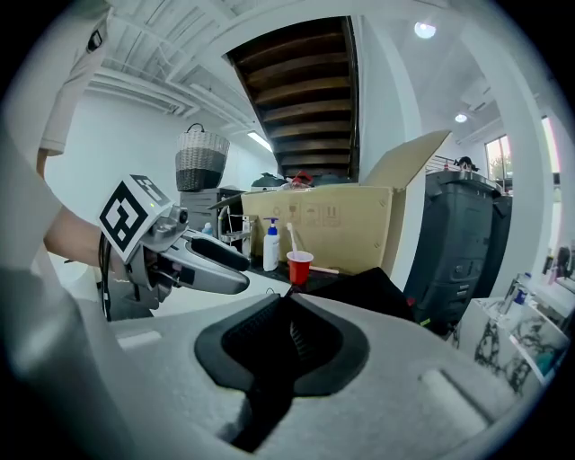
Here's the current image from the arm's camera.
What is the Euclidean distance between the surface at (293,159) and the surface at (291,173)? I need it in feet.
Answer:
about 1.0 ft
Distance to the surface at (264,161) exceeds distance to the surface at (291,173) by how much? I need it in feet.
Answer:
about 2.6 ft
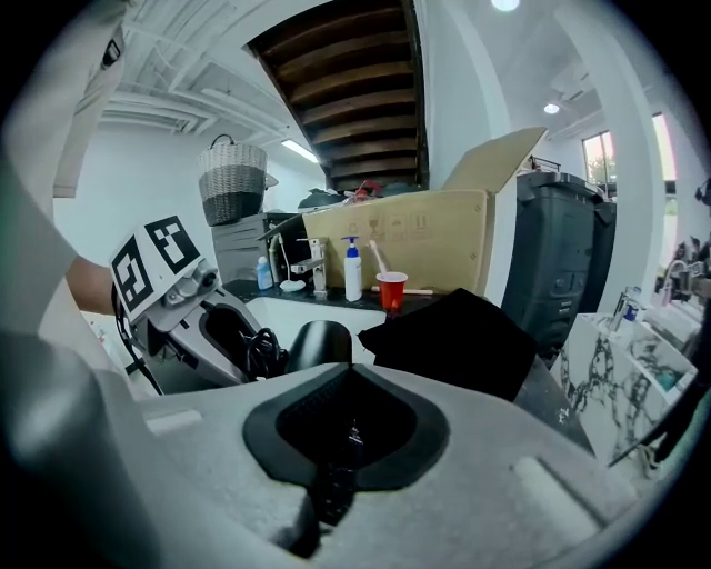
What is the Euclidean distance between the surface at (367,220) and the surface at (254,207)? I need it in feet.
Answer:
about 2.5 ft
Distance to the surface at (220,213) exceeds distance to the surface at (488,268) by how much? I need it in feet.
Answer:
about 0.5 ft
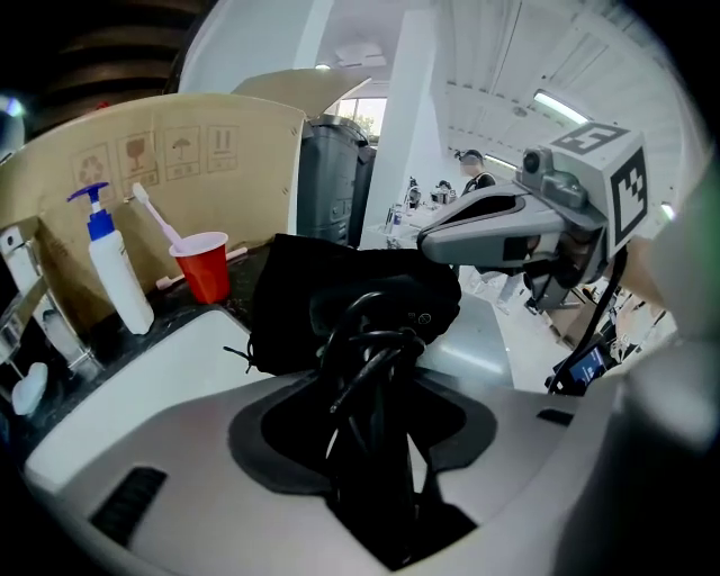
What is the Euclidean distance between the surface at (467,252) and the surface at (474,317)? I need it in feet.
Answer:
about 0.7 ft
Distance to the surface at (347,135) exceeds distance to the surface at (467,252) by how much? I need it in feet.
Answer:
about 2.1 ft
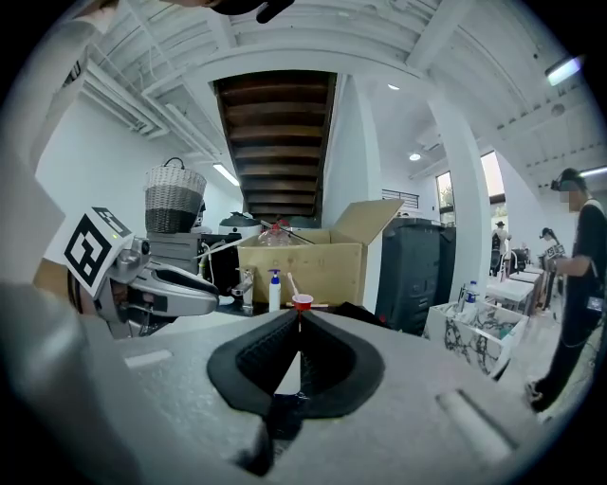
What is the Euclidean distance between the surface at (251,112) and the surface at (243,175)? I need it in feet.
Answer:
about 2.9 ft
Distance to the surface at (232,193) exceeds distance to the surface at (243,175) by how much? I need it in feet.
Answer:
about 4.4 ft
